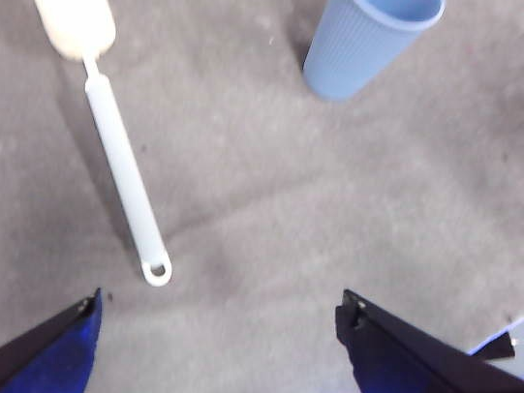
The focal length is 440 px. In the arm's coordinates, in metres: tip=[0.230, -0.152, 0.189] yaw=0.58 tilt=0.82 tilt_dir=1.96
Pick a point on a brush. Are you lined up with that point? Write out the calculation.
Brush: at (112, 149)
Spot straight below the gripper: (168, 371)
Offset right in the image ≈ -0.049 m
Offset up in the image ≈ 0.151 m
Image right, in the arm's axes = (cos(yaw), sin(yaw)) = (cos(0.58), sin(0.58)) = (0.836, 0.548)
Image up, in the arm's axes = (-sin(yaw), cos(yaw)) = (-0.548, 0.836)
Move = offset right × image right + offset up × image up = -0.049 × (0.836, 0.548) + 0.151 × (-0.548, 0.836) = (-0.124, 0.099) m
Target = tip + move = (0.230, -0.152) + (-0.124, 0.099) = (0.106, -0.053) m
Distance to move = √((-0.124)² + 0.099²) = 0.159 m
Lined up (within 0.02 m)? 0.159 ≥ 0.02, so no
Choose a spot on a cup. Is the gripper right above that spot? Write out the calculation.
Cup: at (369, 38)
Spot straight below the gripper: (168, 371)
Offset right in the image ≈ 0.133 m
Offset up in the image ≈ 0.230 m
Image right, in the arm's axes = (cos(yaw), sin(yaw)) = (cos(0.58), sin(0.58)) = (0.836, 0.548)
Image up, in the arm's axes = (-sin(yaw), cos(yaw)) = (-0.548, 0.836)
Move = offset right × image right + offset up × image up = 0.133 × (0.836, 0.548) + 0.230 × (-0.548, 0.836) = (-0.015, 0.265) m
Target = tip + move = (0.230, -0.152) + (-0.015, 0.265) = (0.215, 0.113) m
Distance to move = √((-0.015)² + 0.265²) = 0.265 m
Lined up (within 0.02 m)? 0.265 ≥ 0.02, so no
